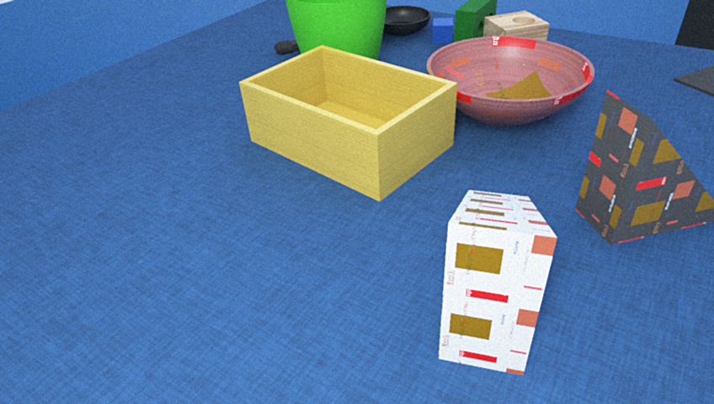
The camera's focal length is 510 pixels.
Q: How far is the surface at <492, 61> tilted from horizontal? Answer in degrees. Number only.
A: 48
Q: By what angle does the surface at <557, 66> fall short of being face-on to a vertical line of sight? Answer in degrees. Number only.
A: 53
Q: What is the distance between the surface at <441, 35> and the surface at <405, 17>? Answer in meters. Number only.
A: 0.100
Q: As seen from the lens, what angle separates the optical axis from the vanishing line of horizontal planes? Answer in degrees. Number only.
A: 38
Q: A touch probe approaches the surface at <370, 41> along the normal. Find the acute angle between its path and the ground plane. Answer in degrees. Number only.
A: 11
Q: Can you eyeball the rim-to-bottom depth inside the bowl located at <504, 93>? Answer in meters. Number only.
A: 0.053
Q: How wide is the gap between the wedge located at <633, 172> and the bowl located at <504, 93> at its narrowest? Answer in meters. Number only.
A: 0.092
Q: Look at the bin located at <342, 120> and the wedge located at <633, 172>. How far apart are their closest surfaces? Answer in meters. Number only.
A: 0.138
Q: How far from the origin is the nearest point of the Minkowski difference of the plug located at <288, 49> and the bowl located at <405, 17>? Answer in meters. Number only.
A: 0.112
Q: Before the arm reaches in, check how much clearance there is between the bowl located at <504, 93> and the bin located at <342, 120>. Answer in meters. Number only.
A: 0.006
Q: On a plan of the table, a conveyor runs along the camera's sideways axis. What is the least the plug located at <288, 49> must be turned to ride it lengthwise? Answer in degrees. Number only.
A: 19
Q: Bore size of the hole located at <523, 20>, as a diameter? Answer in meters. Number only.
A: 0.029
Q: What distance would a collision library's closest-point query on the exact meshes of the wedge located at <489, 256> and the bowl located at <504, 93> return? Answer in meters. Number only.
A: 0.085
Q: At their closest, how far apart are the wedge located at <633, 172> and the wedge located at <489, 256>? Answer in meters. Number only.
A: 0.038
